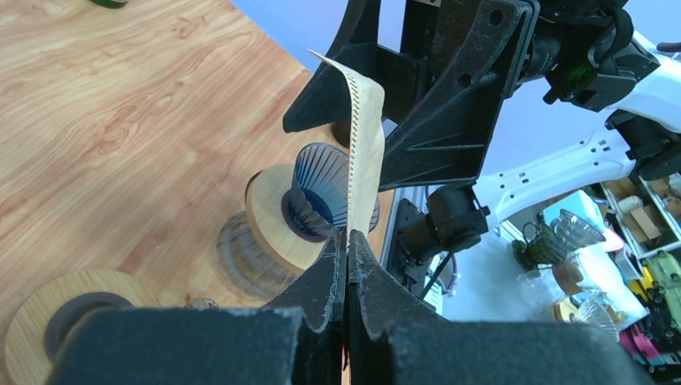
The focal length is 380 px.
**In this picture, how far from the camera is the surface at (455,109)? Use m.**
about 0.210 m

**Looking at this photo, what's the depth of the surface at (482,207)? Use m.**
about 0.515 m

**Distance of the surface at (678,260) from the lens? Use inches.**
about 137.1 in

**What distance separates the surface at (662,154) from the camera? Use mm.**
about 443 mm

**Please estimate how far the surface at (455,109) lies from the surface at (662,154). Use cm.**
about 39.8 cm

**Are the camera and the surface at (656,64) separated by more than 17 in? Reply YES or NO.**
NO

